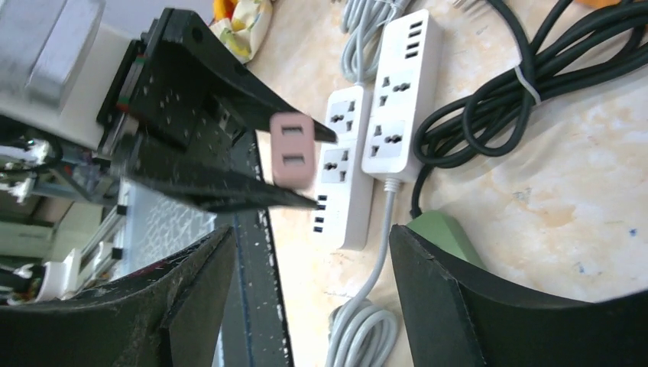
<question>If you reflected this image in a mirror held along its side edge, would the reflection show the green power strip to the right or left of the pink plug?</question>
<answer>left</answer>
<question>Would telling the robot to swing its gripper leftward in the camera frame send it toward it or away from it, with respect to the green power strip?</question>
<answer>away from it</answer>
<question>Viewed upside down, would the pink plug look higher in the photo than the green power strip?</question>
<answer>no</answer>
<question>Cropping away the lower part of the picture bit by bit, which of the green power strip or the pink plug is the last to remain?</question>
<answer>the pink plug</answer>
